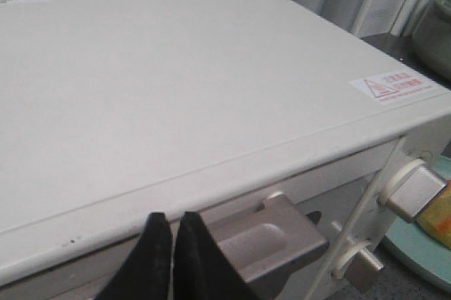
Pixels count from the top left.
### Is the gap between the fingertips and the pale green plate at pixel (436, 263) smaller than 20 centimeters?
No.

